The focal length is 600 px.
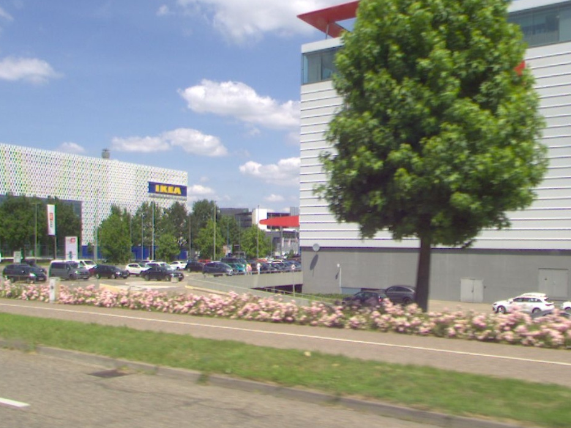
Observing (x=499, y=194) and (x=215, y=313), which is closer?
(x=499, y=194)

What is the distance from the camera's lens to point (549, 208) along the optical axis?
51.0 metres

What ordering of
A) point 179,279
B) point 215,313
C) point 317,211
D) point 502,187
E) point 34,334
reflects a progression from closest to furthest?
point 34,334
point 502,187
point 215,313
point 179,279
point 317,211

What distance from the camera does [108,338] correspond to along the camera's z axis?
10.4 meters

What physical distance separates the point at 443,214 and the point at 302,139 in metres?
55.7

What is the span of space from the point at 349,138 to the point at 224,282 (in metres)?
44.3

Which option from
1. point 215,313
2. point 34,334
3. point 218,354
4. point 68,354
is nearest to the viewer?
point 218,354

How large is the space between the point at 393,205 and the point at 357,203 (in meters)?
0.89

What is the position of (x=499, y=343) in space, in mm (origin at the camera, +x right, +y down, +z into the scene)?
(3817, 2234, 10434)

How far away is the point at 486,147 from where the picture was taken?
1174cm

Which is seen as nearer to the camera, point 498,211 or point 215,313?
point 498,211

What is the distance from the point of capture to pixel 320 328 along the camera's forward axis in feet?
41.7

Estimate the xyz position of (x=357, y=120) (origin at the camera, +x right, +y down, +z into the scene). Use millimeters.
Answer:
(1459, -1810, 12223)

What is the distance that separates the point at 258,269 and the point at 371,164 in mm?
53426

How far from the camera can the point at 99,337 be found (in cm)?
1065

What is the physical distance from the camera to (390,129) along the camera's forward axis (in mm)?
12092

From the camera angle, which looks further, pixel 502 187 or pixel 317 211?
pixel 317 211

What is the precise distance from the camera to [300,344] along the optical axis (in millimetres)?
10048

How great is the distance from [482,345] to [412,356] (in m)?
2.03

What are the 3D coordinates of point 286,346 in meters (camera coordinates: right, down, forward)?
(0.02, 2.12, 9.87)

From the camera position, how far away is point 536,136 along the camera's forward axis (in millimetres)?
11944

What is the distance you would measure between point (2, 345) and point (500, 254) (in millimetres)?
49297

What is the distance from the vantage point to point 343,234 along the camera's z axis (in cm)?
6310
